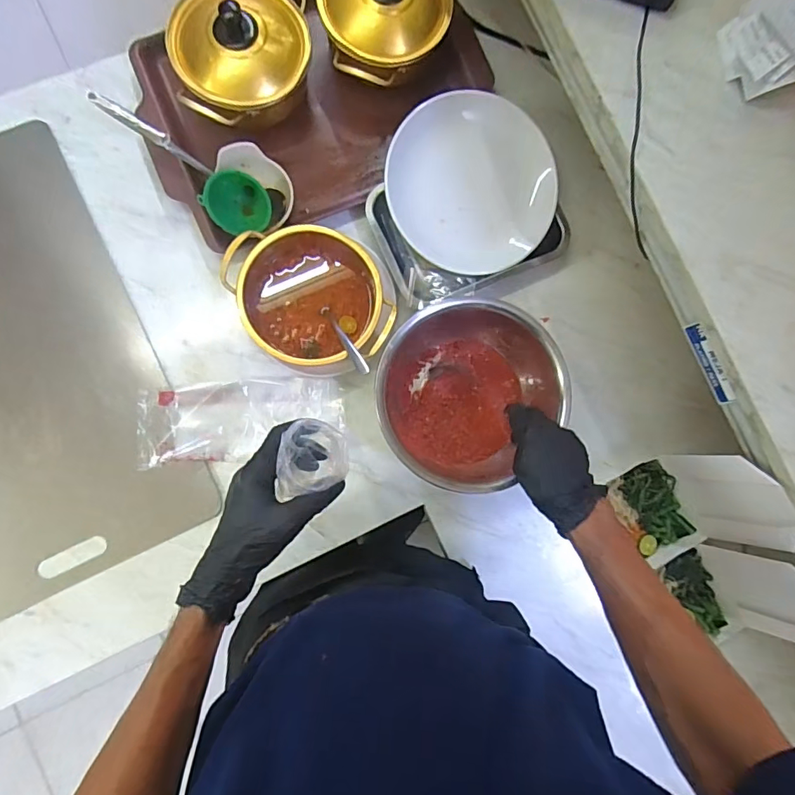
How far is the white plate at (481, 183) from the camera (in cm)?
65.4
